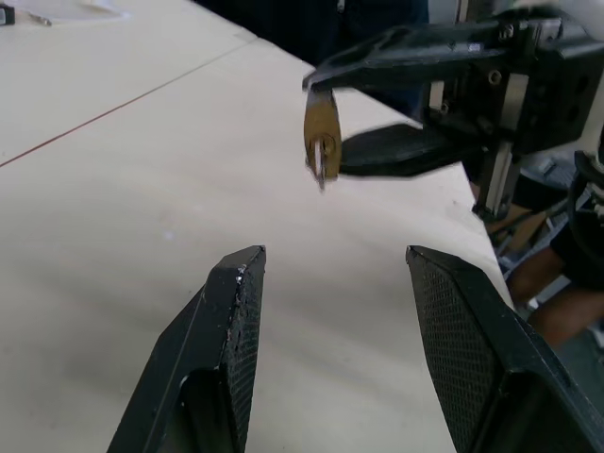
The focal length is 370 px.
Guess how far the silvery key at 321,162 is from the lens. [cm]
Maybe 11.8 cm.
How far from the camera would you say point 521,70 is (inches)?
It's 4.8 in away.
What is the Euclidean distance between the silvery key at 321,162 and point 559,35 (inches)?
Close to 3.5 in.
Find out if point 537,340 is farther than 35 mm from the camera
yep
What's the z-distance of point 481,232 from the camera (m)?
Somewhere near 0.409 m.
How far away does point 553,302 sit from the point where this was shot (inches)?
The depth is 37.2 in.
